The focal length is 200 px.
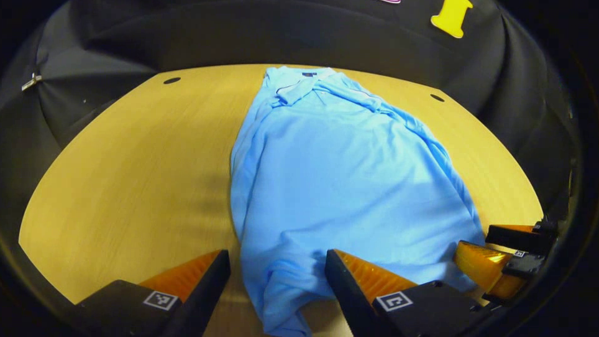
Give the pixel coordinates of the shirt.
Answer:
(342, 188)

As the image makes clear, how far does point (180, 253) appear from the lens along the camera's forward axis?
0.463ft

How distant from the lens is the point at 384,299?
0.227ft

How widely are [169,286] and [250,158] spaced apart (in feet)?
0.597

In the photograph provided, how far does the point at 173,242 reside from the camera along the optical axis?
0.484ft

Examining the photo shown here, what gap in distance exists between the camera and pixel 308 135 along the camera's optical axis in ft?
0.894

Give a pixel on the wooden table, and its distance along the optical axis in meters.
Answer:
[131,175], 0.195 meters

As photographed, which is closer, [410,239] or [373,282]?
[373,282]

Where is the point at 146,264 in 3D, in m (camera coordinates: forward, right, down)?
(0.124, -0.139, 0.103)

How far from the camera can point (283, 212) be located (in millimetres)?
184

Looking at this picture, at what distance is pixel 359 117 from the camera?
1.050ft

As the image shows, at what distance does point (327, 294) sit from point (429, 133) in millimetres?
317

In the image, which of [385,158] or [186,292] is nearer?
[186,292]

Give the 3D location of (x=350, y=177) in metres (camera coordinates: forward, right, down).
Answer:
(0.224, 0.058, 0.012)

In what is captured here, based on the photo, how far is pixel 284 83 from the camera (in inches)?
15.77

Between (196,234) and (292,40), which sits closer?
(196,234)

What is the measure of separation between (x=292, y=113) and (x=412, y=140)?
0.665ft

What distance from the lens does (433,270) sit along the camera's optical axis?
0.134 m

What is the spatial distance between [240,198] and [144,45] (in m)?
0.653
